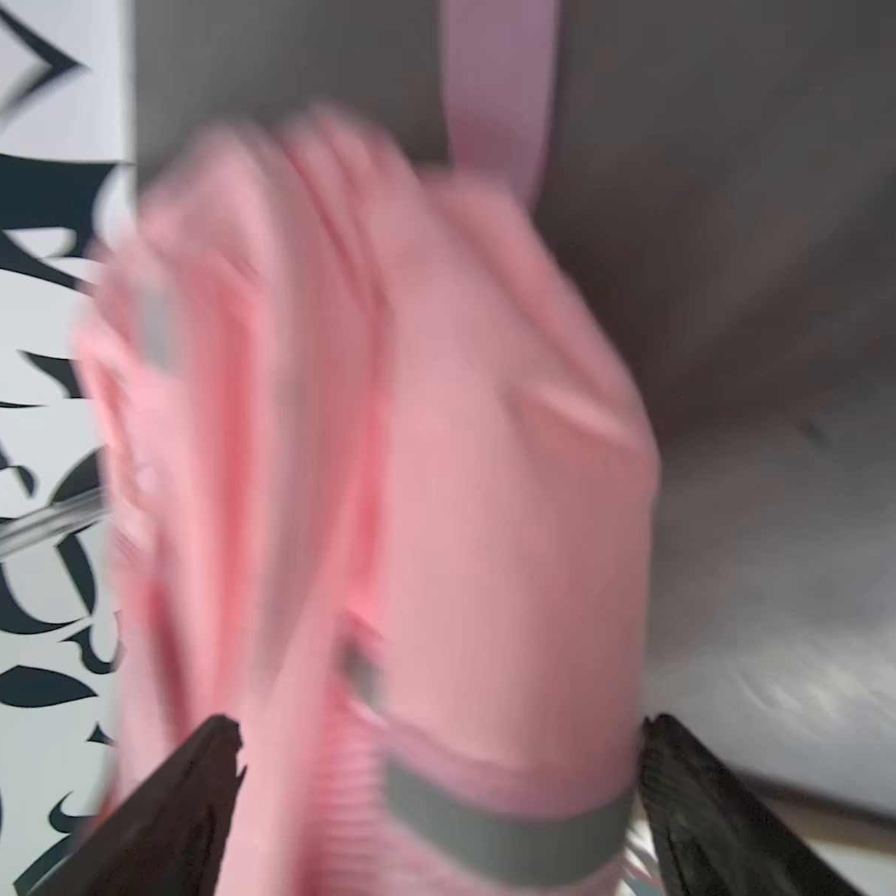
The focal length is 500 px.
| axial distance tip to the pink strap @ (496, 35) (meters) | 0.095 |
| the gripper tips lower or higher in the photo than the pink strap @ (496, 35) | lower |
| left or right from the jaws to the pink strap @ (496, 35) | right |
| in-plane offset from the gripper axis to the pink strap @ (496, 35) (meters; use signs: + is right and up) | 0.015, 0.118 |
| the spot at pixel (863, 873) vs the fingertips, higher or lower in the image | lower |
